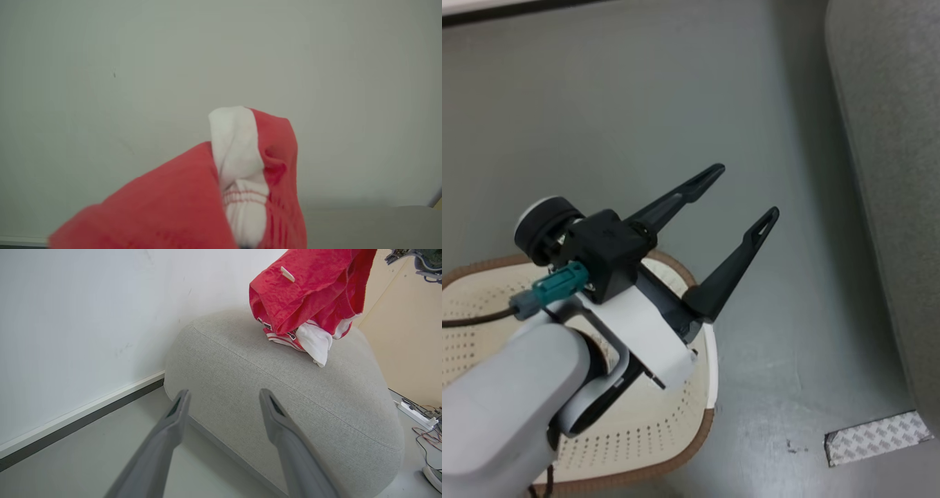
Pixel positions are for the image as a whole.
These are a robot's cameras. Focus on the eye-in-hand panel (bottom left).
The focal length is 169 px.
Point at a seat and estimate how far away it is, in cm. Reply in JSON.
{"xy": [310, 394], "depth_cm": 31.5}
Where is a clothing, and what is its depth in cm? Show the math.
Pixel: (304, 301)
Edge pixels: (269, 266), (361, 314)
Apparent size = sqrt((361 - 269)^2 + (314 - 266)^2) = 104 px
Actual size ≈ 20.3 cm
Distance = focal length * actual size / apparent size = 169 * 20.3 / 104 = 33.0 cm
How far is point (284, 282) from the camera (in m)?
0.30
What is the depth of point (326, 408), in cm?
30.4
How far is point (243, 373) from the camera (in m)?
0.35
